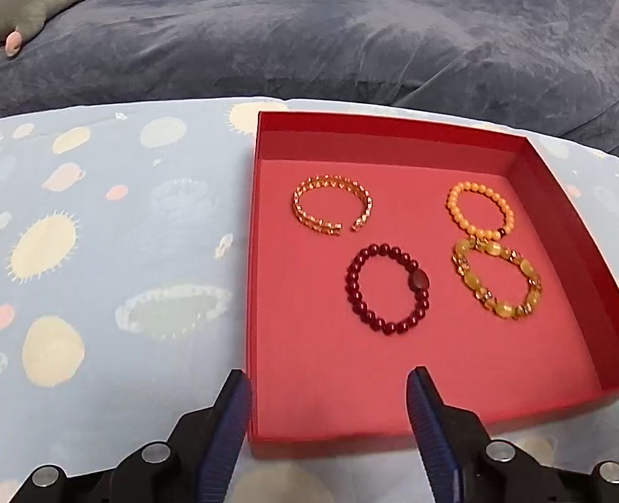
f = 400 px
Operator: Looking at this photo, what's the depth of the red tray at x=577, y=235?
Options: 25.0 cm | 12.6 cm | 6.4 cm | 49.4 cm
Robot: 25.0 cm
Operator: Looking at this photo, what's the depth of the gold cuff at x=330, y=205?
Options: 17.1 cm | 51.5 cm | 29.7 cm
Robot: 29.7 cm
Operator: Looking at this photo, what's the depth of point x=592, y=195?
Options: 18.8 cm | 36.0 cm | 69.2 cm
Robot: 36.0 cm
